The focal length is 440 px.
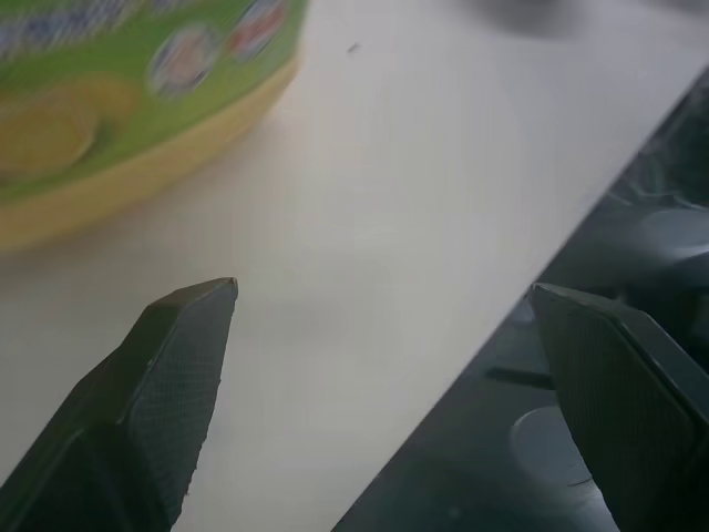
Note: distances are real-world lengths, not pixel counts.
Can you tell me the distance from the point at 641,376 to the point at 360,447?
0.296 feet

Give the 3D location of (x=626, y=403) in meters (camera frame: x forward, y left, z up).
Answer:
(0.067, -0.042, -0.021)

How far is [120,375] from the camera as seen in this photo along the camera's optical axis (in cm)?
6.1

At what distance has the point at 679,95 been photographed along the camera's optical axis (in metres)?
0.267

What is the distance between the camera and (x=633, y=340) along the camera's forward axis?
6.9cm

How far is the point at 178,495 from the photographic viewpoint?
0.070 metres

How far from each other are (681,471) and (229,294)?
0.085 m

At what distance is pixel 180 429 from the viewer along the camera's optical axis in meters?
0.069

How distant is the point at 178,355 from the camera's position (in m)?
0.070

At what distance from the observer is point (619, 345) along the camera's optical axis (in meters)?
0.070

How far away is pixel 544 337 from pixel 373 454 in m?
0.070

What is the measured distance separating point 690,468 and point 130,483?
2.97 inches

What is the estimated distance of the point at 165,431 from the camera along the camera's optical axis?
0.065 metres

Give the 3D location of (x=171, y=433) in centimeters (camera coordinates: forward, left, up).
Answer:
(6.6, 2.8, -2.5)

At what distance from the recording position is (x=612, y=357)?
71 mm

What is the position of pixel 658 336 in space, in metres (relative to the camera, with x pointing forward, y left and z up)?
(0.070, -0.049, -0.011)

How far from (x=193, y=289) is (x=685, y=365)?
88 millimetres
